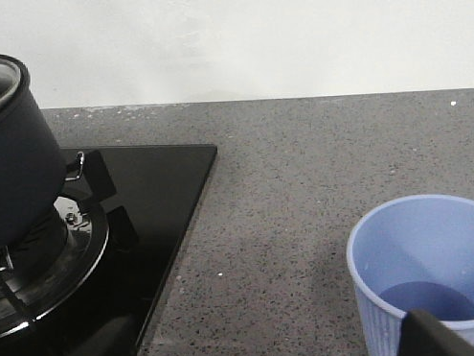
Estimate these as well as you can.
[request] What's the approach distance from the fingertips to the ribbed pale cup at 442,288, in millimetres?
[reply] 141 mm forward.
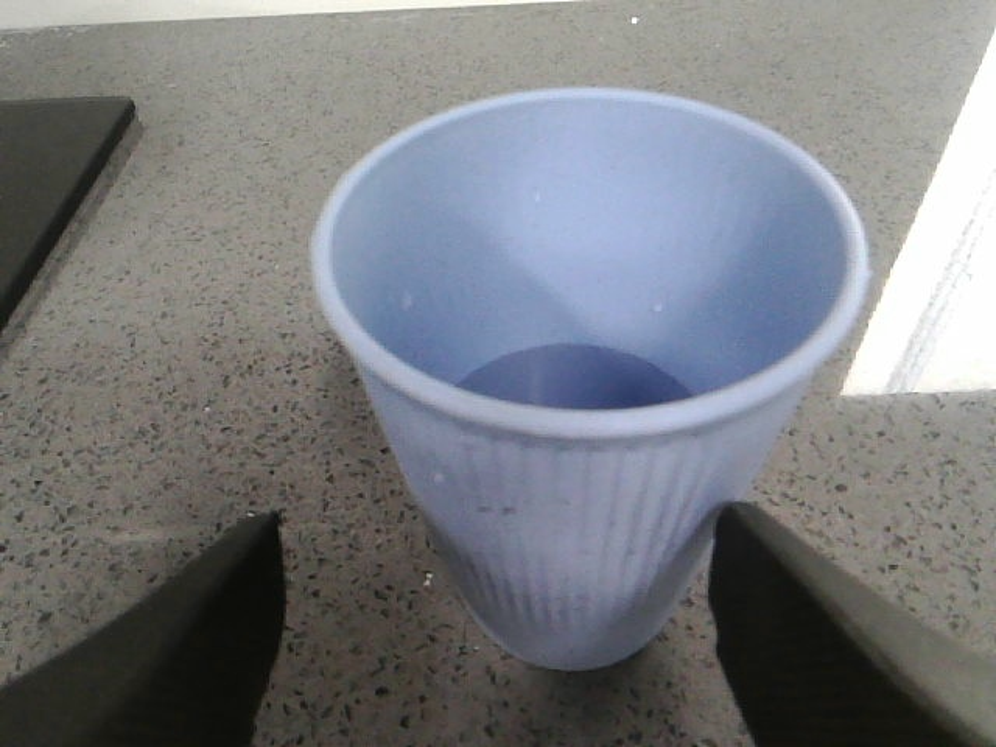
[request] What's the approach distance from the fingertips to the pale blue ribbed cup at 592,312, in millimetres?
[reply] 67 mm forward.
